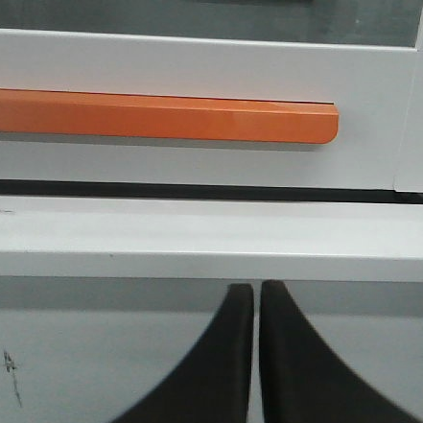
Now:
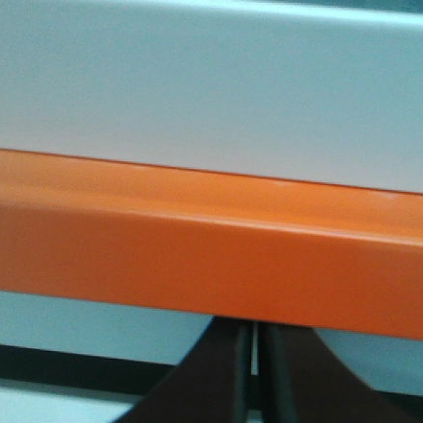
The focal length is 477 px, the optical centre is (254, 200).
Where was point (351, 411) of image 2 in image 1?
on the gripper
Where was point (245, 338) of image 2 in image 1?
on the gripper
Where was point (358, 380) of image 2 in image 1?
on the gripper
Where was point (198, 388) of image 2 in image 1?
on the gripper
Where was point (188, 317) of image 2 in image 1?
[146, 162]
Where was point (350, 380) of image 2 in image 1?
on the gripper
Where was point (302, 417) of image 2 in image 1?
on the gripper
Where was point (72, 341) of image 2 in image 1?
[92, 180]
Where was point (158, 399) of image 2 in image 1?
on the gripper
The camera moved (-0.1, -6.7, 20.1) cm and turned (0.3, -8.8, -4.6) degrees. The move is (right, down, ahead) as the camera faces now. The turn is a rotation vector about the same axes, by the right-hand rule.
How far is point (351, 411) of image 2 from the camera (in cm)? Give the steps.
Same point in image 1: it moves with the camera, so can't triangulate
Depth ~ 6.6 cm
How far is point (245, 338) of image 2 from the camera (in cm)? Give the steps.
Same point in image 1: it moves with the camera, so can't triangulate
Depth ~ 9.2 cm
